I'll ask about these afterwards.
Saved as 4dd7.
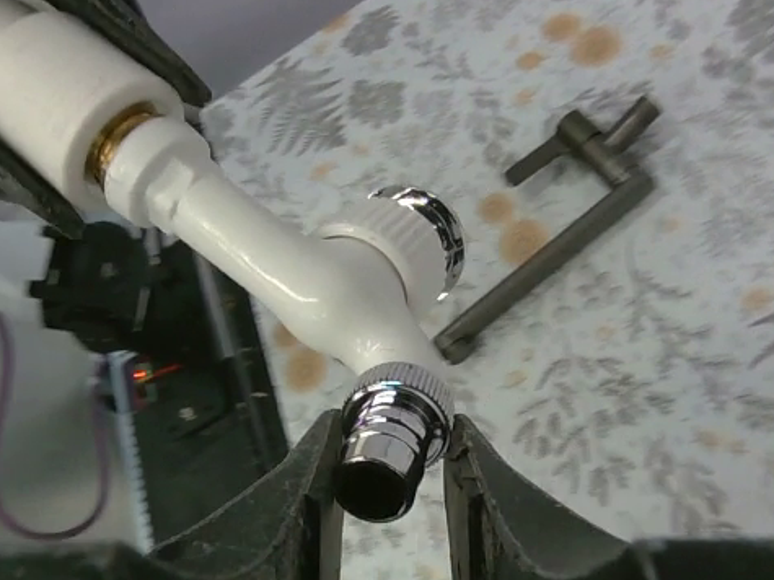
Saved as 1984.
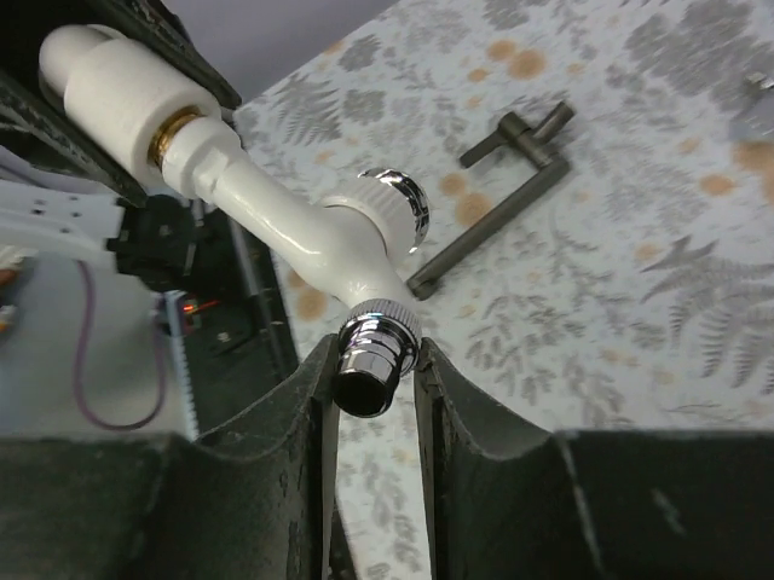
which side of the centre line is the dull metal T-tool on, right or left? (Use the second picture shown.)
right
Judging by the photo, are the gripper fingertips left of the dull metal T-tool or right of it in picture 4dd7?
left
